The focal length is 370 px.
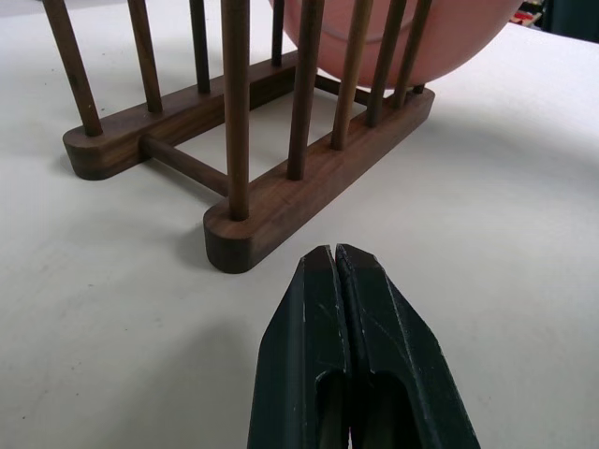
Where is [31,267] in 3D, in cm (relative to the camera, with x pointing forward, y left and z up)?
(14.1, 10.5, -1.7)

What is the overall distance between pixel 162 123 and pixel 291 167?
0.085m

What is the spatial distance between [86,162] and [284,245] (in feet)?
0.346

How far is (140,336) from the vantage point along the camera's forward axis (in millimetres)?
124

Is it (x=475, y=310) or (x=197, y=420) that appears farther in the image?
(x=475, y=310)

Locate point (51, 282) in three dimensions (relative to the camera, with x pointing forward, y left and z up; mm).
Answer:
(137, 94, -22)

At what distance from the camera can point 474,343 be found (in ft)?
0.440

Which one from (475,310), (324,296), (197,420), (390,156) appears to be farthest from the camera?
(390,156)

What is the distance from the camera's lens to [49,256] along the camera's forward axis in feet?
0.479

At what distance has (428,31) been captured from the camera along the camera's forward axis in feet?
0.699

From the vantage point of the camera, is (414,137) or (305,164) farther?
(414,137)

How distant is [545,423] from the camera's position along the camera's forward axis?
115 mm

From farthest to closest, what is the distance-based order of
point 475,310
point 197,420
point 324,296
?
point 475,310 → point 197,420 → point 324,296

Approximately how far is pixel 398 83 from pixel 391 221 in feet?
0.316

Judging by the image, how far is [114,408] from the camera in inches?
4.17

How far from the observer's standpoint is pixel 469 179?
0.724ft

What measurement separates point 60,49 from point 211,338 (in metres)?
0.140

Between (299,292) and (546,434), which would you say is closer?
(299,292)

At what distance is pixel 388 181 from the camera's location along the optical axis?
21.0cm

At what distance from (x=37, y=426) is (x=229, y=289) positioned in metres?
0.069

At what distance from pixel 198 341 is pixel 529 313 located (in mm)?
129

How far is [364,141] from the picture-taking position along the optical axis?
0.201 meters

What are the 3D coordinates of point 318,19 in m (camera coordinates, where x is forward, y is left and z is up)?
(0.128, -0.006, 0.072)
